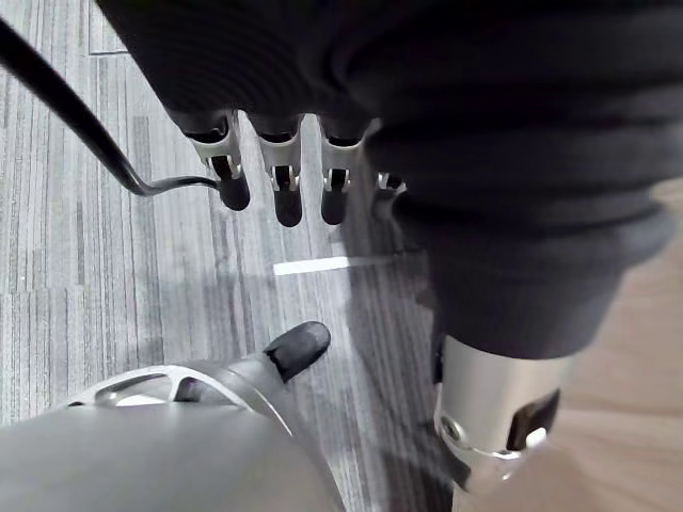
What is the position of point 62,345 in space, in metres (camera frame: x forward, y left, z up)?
(0.565, 0.506, -0.138)

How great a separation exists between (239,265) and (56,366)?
1.156ft

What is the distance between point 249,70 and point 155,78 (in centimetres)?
3.0

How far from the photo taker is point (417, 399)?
24.01 inches

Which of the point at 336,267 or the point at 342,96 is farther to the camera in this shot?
the point at 336,267

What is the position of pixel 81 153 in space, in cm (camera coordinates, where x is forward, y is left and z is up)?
(62.5, 52.2, 22.0)

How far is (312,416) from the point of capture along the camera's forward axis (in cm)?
58.7

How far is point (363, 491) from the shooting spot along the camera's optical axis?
57.6cm

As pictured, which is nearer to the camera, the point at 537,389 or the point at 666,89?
the point at 666,89

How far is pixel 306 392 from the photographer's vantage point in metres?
0.591

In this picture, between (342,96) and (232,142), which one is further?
(232,142)

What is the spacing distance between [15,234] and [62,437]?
639mm

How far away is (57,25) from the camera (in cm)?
66.5

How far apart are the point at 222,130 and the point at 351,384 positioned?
0.555 m

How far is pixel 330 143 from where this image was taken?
0.461 feet

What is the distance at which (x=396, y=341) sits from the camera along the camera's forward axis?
62.3 centimetres

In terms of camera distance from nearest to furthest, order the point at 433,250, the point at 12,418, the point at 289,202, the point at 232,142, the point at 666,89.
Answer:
the point at 666,89 → the point at 433,250 → the point at 232,142 → the point at 289,202 → the point at 12,418

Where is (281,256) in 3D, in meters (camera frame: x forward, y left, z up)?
(0.627, 0.136, 0.019)

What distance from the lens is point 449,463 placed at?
10.5 centimetres

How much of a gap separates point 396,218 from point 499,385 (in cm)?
4.7

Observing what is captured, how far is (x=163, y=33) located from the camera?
6.4 cm

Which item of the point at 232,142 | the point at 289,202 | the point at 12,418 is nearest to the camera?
the point at 232,142

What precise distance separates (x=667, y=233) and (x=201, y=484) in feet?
0.601
